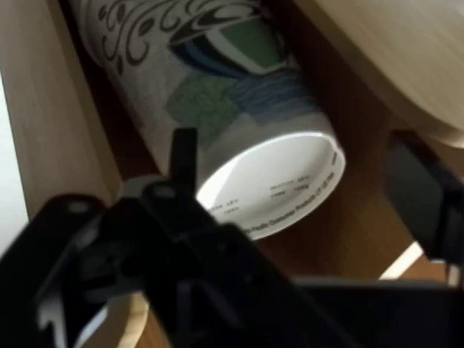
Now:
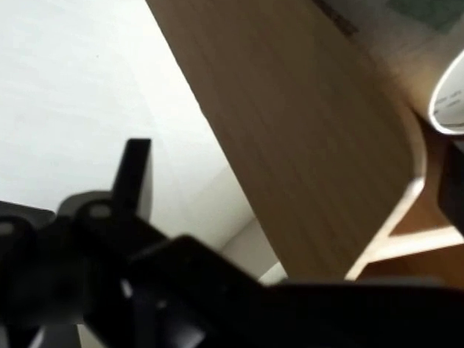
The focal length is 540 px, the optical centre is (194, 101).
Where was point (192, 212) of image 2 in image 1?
hidden
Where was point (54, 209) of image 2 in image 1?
out of view
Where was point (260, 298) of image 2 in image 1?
on the gripper
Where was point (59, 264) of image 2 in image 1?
on the gripper
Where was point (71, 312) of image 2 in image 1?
on the gripper
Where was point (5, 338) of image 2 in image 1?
on the gripper
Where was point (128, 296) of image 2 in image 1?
on the gripper
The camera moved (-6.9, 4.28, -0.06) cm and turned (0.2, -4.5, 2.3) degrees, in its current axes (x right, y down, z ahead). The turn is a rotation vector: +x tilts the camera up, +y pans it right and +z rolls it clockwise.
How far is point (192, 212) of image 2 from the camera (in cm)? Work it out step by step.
In image 1: hidden, so can't triangulate
Depth ≈ 97.7 cm
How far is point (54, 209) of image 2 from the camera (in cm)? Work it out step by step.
In image 1: out of view, so can't triangulate
Depth ≈ 83.3 cm
